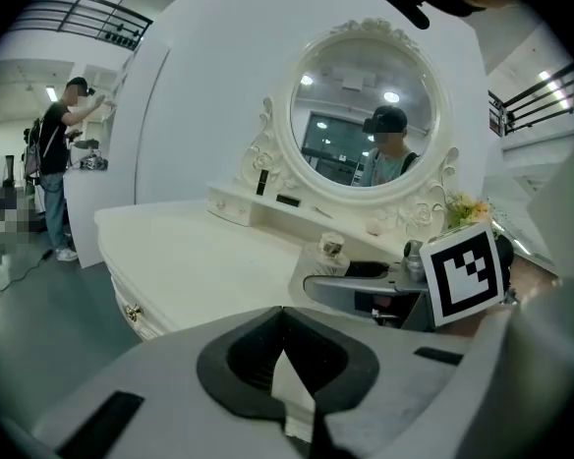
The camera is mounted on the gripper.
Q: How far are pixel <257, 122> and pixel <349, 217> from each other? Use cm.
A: About 44.5 cm apart.
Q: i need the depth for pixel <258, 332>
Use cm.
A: Approximately 7.2 cm.
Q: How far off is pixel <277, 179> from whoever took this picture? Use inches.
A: 18.2 in, roughly.
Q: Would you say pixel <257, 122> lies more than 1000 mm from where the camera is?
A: No
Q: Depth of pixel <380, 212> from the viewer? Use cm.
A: About 36.0 cm from the camera.
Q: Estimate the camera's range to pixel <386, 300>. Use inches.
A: It's 3.6 in away.
